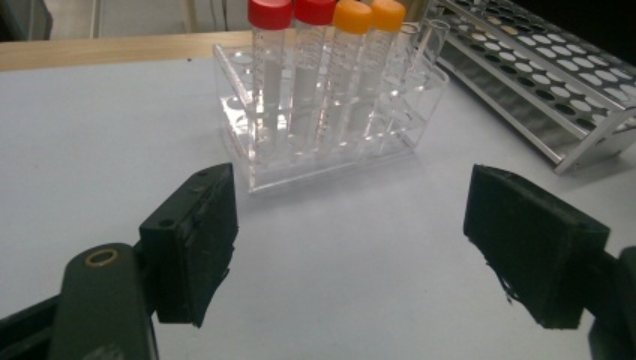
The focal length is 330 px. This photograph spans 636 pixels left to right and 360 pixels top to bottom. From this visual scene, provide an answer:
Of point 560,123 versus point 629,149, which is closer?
point 560,123

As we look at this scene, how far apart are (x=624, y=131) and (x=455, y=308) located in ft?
0.780

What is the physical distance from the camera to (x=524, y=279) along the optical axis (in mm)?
76

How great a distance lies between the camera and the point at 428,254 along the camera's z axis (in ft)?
0.727

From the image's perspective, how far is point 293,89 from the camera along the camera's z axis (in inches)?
7.83

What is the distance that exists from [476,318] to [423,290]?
34 mm

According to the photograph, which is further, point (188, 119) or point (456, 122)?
point (456, 122)

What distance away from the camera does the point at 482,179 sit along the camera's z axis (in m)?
0.092

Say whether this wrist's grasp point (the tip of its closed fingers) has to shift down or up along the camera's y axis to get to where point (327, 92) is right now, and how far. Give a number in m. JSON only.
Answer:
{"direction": "up", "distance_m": 0.058}

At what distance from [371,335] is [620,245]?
0.220 meters

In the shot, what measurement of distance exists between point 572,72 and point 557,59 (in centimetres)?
2.4

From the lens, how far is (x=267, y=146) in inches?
8.63

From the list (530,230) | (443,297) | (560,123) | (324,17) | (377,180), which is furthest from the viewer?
(560,123)

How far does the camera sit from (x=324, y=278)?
19.9 cm

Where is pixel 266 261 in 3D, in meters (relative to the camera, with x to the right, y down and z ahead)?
(-0.032, 0.050, 0.201)

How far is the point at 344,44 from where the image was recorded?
184 millimetres

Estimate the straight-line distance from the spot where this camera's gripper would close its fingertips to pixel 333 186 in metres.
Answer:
0.140

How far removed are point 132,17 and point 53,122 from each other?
207.6 centimetres

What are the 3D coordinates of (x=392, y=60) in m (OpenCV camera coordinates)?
(0.057, -0.091, 0.247)

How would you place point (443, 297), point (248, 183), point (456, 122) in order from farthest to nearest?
1. point (456, 122)
2. point (248, 183)
3. point (443, 297)

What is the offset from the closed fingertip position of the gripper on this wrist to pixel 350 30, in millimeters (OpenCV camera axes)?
(8, -83, 65)

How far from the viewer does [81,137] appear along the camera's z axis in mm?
249

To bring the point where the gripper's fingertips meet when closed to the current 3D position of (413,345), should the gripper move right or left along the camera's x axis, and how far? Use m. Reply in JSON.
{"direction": "right", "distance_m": 0.043}

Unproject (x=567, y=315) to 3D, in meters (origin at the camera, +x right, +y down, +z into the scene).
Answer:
(0.053, 0.029, 0.069)

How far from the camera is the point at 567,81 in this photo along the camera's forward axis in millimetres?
274

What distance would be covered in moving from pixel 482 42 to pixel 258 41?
29.4 cm

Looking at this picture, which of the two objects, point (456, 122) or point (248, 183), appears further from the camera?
point (456, 122)
